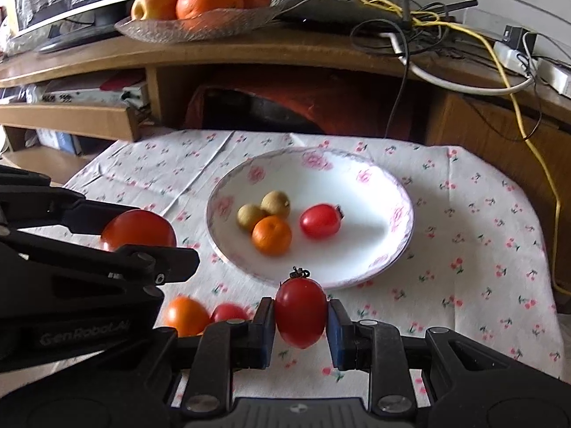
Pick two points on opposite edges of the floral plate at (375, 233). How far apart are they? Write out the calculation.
Actual size ~ 17.9 cm
Opposite edges: (206, 211), (413, 224)
Size in the image = sqrt((413 - 206)**2 + (224 - 211)**2) = 207 px
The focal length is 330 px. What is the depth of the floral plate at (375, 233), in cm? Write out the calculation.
Depth = focal length * actual size / size in the image = 330 * 17.9 / 207 = 28.5 cm
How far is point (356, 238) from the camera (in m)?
0.294
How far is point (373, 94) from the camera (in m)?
0.491
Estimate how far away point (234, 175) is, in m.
0.320
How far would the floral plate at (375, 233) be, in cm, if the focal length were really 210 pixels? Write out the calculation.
Depth = focal length * actual size / size in the image = 210 * 17.9 / 207 = 18.2 cm
